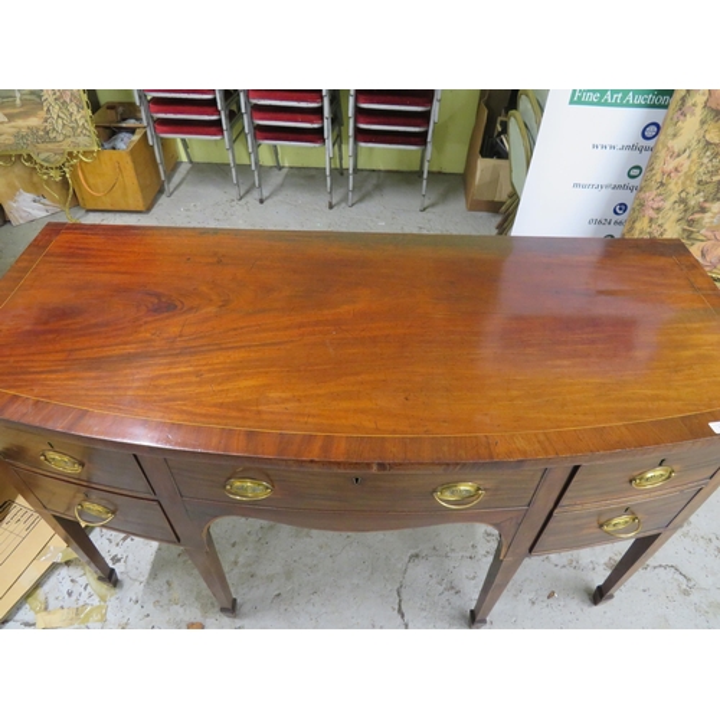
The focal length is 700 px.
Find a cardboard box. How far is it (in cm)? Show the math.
Location: (484, 173)
Edge pixels: (480, 101), (488, 212)
Apparent size = sqrt((488 - 480)**2 + (212 - 101)**2) = 111 px
True size ~ 51.4 cm
Distance = focal length * true size / apparent size = 700 * 51.4 / 111 = 324.1 cm
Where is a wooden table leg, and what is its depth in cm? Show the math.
Location: (494, 586)
Edge pixels: (474, 627), (501, 540)
Apparent size = sqrt((501 - 474)**2 + (627 - 540)**2) = 91 px
True size ~ 23.5 cm
Distance = focal length * true size / apparent size = 700 * 23.5 / 91 = 180.8 cm
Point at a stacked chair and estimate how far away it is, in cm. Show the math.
Location: (520, 151)
Edge pixels: (506, 234), (530, 90)
Apparent size = sqrt((530 - 506)**2 + (234 - 90)**2) = 146 px
True size ~ 55.9 cm
Distance = focal length * true size / apparent size = 700 * 55.9 / 146 = 268.0 cm
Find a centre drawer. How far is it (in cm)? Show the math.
Location: (356, 488)
Edge pixels: (177, 483), (532, 491)
Apparent size = sqrt((532 - 177)**2 + (491 - 483)**2) = 355 px
True size ~ 76.5 cm
Distance = focal length * true size / apparent size = 700 * 76.5 / 355 = 150.8 cm
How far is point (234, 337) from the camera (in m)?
1.606
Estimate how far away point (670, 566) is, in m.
2.120
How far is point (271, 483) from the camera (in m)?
1.513
